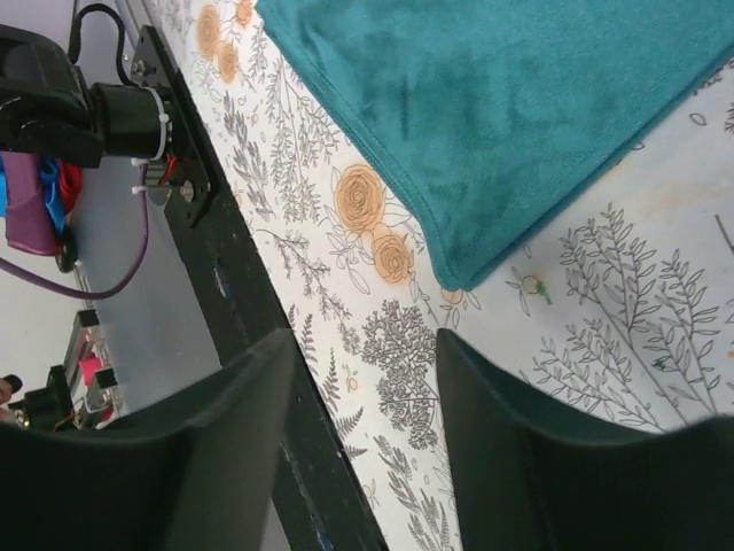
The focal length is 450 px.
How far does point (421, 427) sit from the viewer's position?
253 mm

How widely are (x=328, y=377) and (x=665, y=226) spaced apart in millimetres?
217

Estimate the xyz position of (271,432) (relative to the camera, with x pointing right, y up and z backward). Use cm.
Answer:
(-2.4, -3.8, -11.1)

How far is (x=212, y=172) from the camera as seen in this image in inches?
15.04

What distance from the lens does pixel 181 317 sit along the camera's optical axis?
47.9 cm

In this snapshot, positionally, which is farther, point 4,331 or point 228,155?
point 4,331

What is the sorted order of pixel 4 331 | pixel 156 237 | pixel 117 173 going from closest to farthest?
pixel 156 237
pixel 117 173
pixel 4 331

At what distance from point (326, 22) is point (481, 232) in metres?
0.157

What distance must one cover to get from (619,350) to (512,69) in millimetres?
120

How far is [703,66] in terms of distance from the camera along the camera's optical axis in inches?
5.29

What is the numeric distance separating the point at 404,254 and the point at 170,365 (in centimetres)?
39.5

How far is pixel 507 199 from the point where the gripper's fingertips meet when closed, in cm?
8.9

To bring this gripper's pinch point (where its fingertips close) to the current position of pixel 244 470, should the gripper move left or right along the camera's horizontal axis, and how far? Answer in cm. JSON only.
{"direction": "left", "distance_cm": 2.3}

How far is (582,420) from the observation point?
0.075 metres

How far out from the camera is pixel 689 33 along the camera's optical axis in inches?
5.41

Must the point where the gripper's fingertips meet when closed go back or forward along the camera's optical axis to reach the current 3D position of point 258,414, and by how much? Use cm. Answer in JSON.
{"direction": "back", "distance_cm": 5.1}

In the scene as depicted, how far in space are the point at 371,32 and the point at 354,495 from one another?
285 millimetres

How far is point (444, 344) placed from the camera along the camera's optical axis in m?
0.128

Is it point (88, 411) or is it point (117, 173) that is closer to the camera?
point (117, 173)

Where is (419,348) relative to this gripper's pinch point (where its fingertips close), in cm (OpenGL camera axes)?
(3.0, -1.8, -9.6)

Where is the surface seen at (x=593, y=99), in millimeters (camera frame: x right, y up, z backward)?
(82, 65, -161)

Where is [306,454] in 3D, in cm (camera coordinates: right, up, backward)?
(-4.6, -13.2, -34.1)

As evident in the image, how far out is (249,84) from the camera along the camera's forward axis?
0.325 meters

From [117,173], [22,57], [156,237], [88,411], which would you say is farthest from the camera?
[88,411]

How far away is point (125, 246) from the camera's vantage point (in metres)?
0.581

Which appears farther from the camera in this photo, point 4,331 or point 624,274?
point 4,331

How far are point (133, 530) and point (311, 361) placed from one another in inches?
10.51
